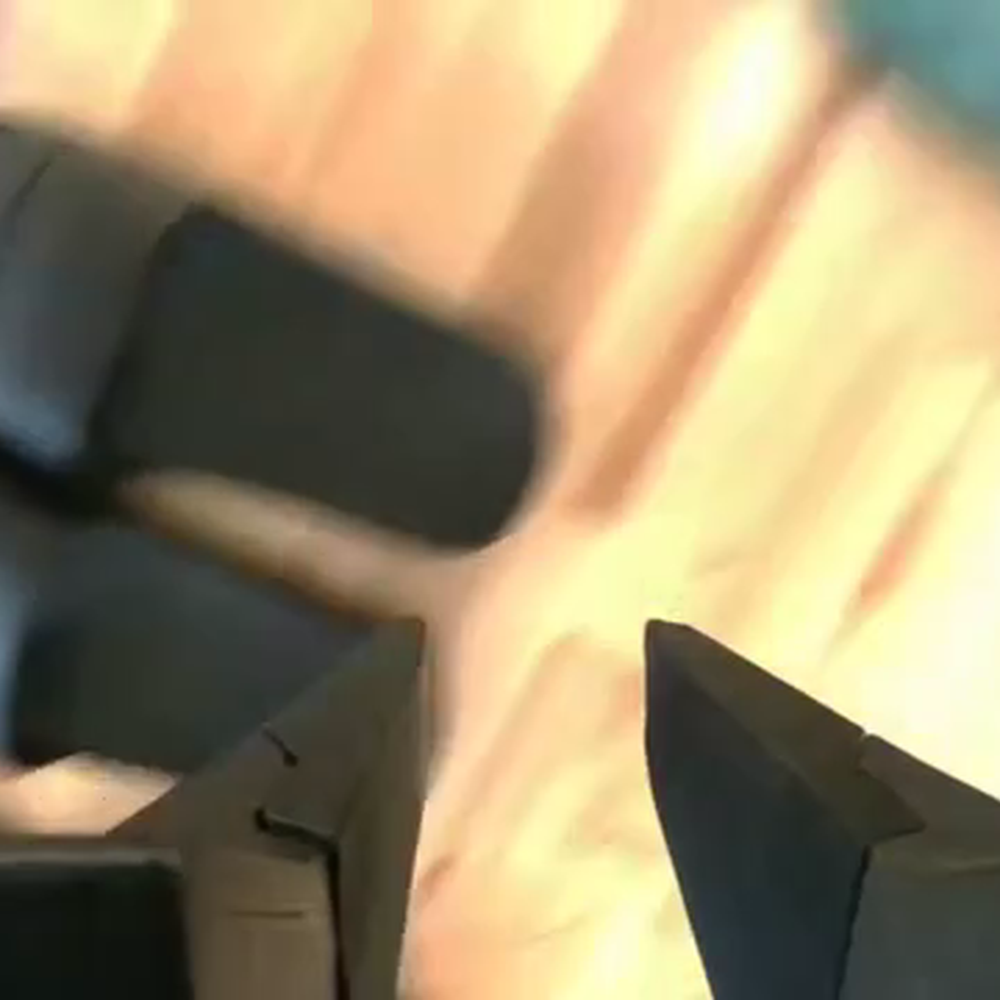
Along the line the hand is pointing, how far ahead of the fingertips does the black slides @ x=215, y=418 lie in centimeters? Answer in JSON. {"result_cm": 20.5}
Please report the left/right offset of the black slides @ x=215, y=418 from the gripper. Answer in centimeters. Answer in JSON. Positive means right. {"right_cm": -9.8}
